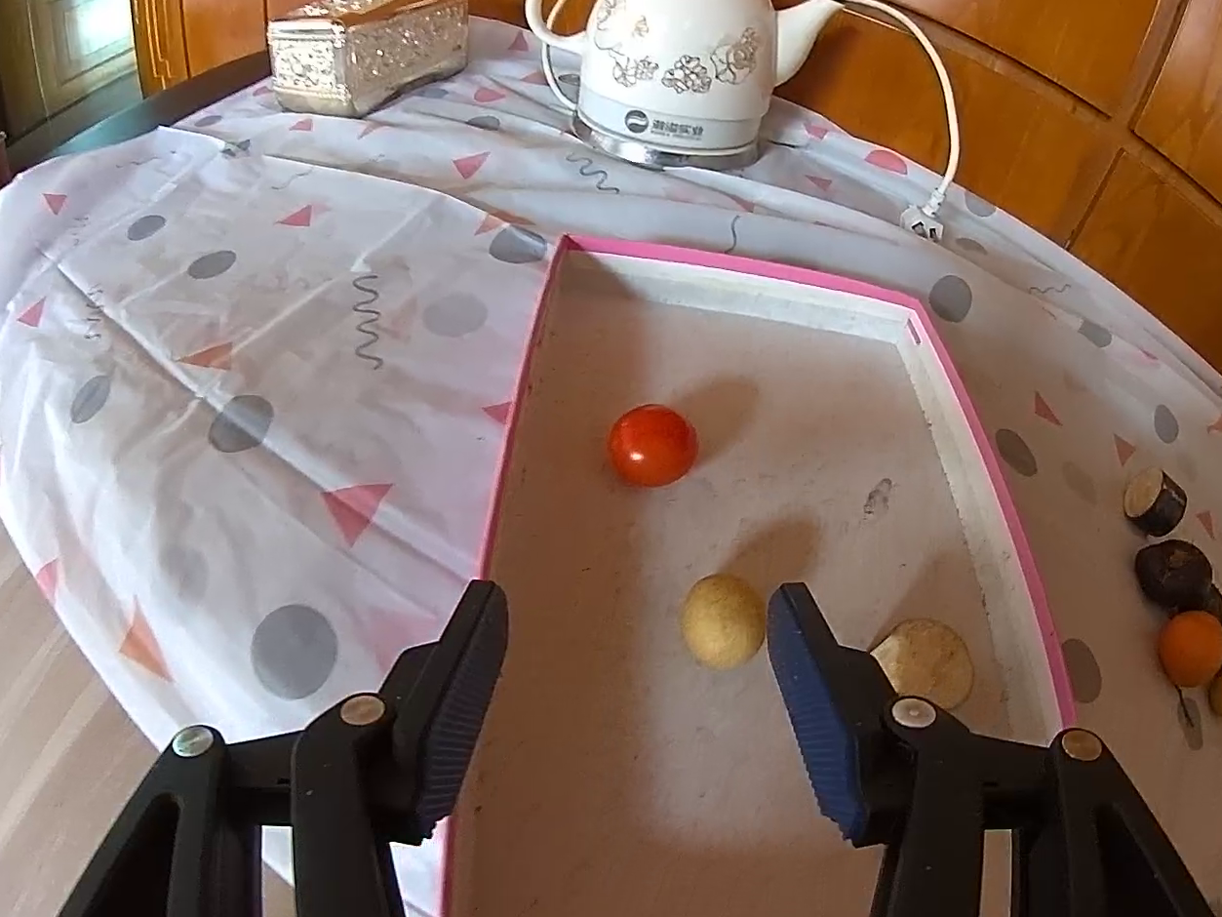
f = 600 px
Question: If the white electric kettle at column 686, row 49 were picked up and set down right beside the red tomato at column 652, row 445, would it have moved mostly away from the camera or toward the camera?
Answer: toward the camera

Question: If each object's y is its pixel distance from the top edge of the image, which is nearer zero, the white electric kettle at column 686, row 49 or the red tomato at column 652, row 445?
Answer: the white electric kettle

